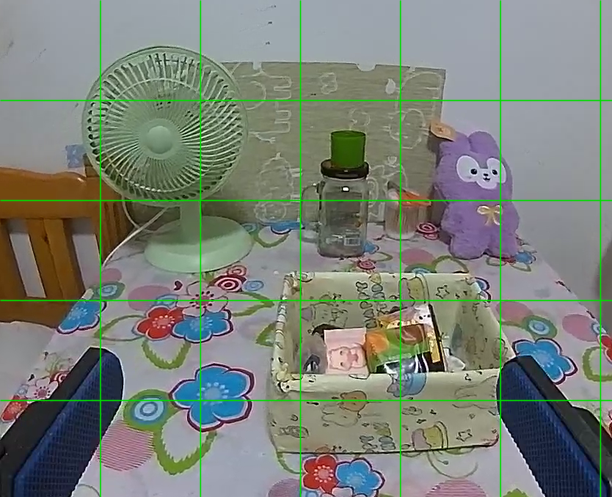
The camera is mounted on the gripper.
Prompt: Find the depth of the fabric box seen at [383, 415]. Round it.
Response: 34 centimetres

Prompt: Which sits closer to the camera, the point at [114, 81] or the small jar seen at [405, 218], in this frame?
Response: the point at [114, 81]

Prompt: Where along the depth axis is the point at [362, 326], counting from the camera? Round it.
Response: 47 centimetres

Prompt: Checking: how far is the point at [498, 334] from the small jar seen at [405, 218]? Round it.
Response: 40 centimetres

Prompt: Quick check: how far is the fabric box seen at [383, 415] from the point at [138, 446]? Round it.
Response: 22 centimetres

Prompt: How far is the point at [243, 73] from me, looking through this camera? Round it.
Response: 71 centimetres

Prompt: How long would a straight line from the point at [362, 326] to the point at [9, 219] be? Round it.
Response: 74 centimetres

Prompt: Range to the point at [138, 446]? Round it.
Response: 37 centimetres

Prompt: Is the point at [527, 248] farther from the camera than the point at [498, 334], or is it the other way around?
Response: the point at [527, 248]

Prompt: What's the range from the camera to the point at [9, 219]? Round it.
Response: 78 centimetres

